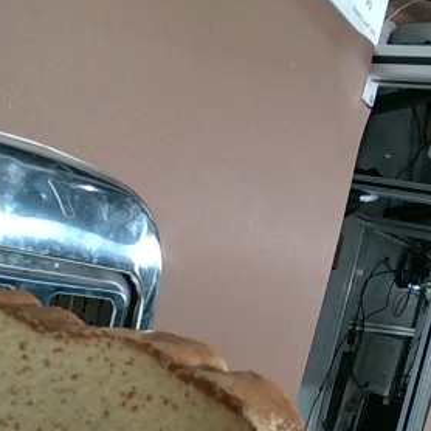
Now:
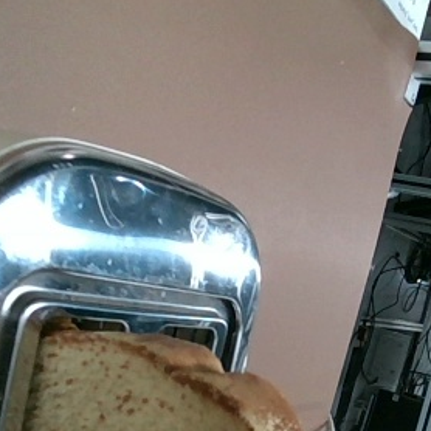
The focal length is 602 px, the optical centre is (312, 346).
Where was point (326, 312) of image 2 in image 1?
[286, 307]
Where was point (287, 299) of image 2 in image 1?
[244, 293]
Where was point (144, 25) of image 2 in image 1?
[82, 28]
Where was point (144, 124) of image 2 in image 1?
[85, 121]
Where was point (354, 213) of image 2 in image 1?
[313, 210]
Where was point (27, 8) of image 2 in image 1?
out of view
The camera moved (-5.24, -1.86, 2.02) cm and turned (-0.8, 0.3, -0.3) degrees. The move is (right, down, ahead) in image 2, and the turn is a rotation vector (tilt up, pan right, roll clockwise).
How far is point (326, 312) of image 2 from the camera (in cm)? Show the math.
Match in image 1: (286, 307)
Lens distortion: small
Without the rotation = (286, 307) rotated by (0.8, -0.3, 0.3) degrees = (283, 298)
Shift in x = 283 - 326 = -43 px
Pixels from centre = 283 - 312 = -29 px
Depth = (focal length * move right - pixels from centre * move ahead) / shift = (602 * (-5.24) - (-29) * 2.02) / (-43) = (-3154.48 - (-58.58)) / (-43) = -3095.9 / (-43) = 72.0 cm
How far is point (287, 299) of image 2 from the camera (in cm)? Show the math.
Match in image 1: (244, 293)
Lens distortion: small
Without the rotation = (244, 293) rotated by (0.8, -0.3, 0.3) degrees = (241, 284)
Shift in x = 241 - 287 = -46 px
Pixels from centre = 241 - 312 = -71 px
Depth = (focal length * move right - pixels from centre * move ahead) / shift = (602 * (-5.24) - (-71) * 2.02) / (-46) = (-3154.48 - (-143.42)) / (-46) = -3011.06 / (-46) = 65.5 cm
